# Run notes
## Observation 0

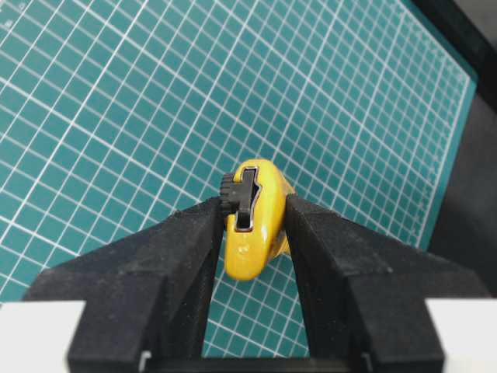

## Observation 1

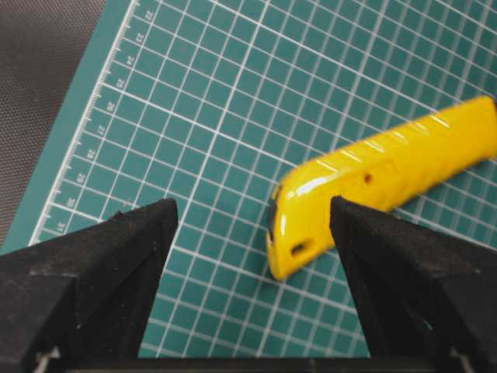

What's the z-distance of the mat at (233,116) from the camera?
0.225 meters
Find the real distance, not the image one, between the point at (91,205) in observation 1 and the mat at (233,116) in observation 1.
0.072 meters
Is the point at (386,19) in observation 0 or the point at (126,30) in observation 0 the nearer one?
The point at (126,30) in observation 0
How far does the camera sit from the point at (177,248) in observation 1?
0.220 meters
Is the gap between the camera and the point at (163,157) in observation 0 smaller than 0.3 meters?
Yes
